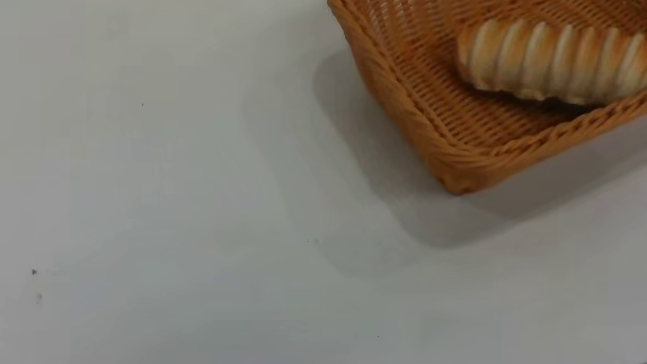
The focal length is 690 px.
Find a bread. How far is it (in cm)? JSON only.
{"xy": [551, 61], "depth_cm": 47.9}
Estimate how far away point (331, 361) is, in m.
0.447
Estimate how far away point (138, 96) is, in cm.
56.1
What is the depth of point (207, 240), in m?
0.494
